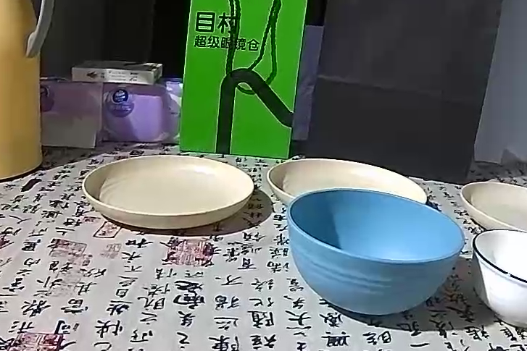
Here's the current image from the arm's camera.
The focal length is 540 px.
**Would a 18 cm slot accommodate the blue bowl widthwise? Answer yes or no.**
yes

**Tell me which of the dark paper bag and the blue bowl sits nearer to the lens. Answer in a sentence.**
Checking the dark paper bag against the blue bowl, the one with less depth is the blue bowl.

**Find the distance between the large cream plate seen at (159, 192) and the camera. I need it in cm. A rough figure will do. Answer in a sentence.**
The range from the camera to the large cream plate seen at (159, 192) is 63 cm.

